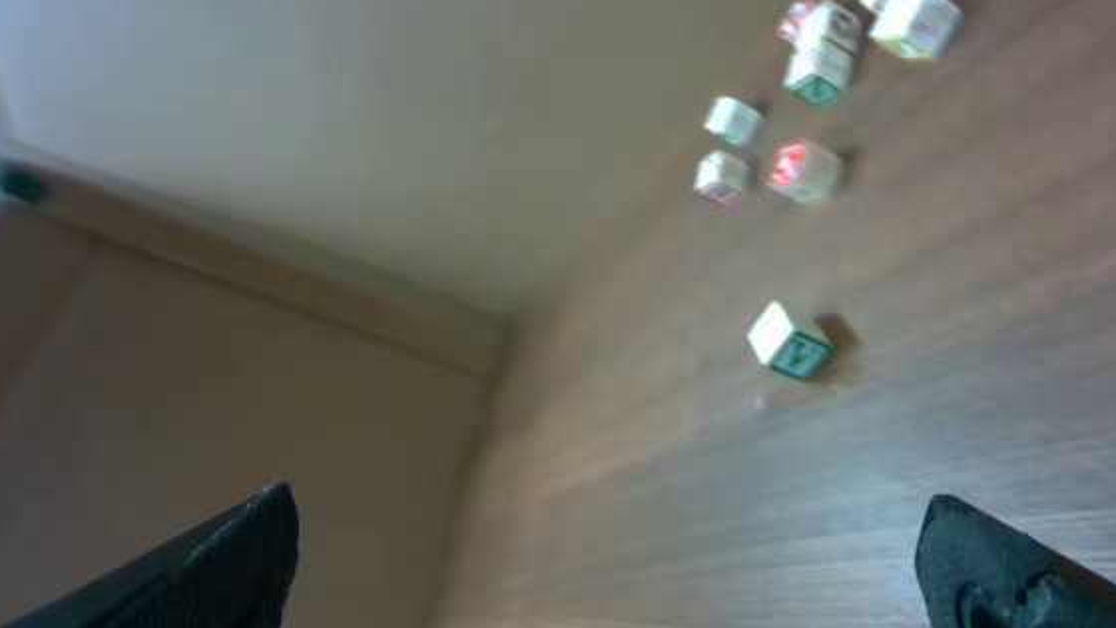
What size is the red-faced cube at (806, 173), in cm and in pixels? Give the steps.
Real span ≈ 4.3 cm
Endpoints: (775, 158), (834, 187)
Span in the image = sqrt((834 - 775)^2 + (187 - 158)^2) = 66 px
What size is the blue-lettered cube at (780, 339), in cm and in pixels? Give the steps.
Real span ≈ 4.3 cm
Endpoints: (755, 325), (821, 362)
Span in the image = sqrt((821 - 755)^2 + (362 - 325)^2) = 76 px
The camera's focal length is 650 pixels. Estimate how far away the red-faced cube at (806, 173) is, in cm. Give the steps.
Depth = focal length * real span / span in the image = 650 * 4.3 / 66 = 42.3 cm
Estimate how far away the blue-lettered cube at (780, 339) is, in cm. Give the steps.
Depth = focal length * real span / span in the image = 650 * 4.3 / 76 = 36.8 cm
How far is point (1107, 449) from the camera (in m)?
0.222
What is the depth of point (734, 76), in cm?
64.1
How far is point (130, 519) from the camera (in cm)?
85.8
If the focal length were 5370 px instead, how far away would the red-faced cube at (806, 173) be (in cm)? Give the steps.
Depth = focal length * real span / span in the image = 5370 * 4.3 / 66 = 349.9 cm
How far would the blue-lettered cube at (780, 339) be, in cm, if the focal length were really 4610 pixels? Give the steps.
Depth = focal length * real span / span in the image = 4610 * 4.3 / 76 = 260.8 cm
